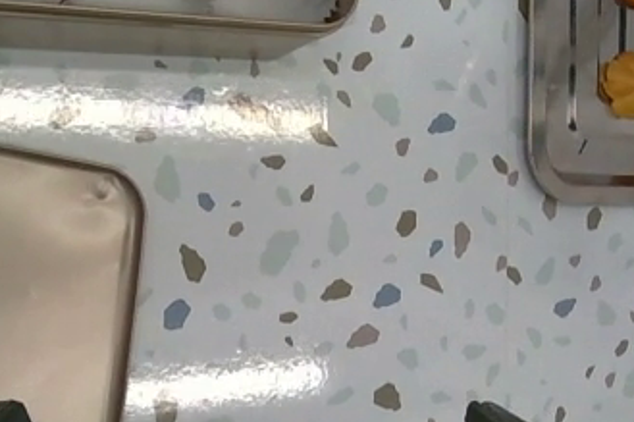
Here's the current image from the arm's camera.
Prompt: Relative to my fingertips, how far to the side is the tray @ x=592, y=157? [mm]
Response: right by 205 millimeters

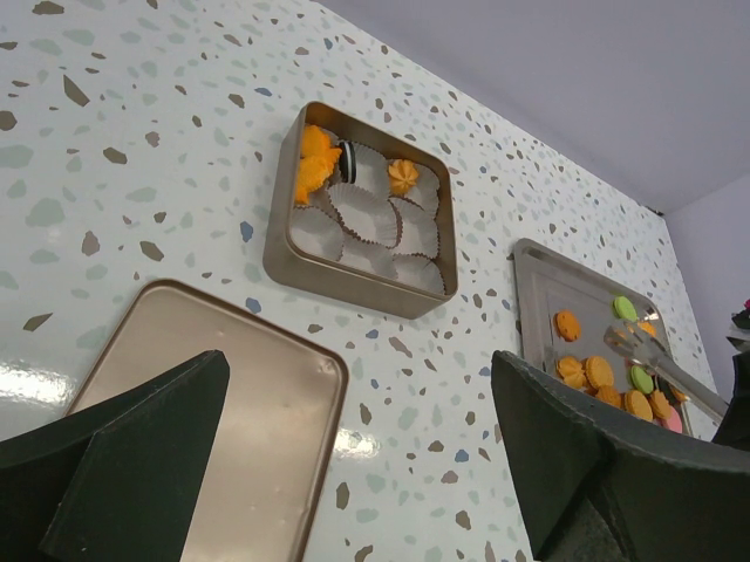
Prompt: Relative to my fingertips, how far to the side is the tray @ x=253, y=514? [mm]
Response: left by 85 millimeters

